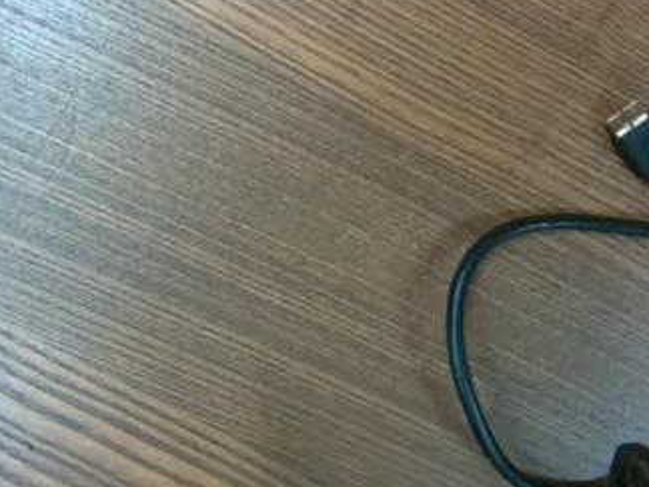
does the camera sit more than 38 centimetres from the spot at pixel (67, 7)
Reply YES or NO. NO
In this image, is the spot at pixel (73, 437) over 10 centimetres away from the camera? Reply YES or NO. YES
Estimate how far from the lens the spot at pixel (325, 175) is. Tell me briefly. About 22 centimetres from the camera.
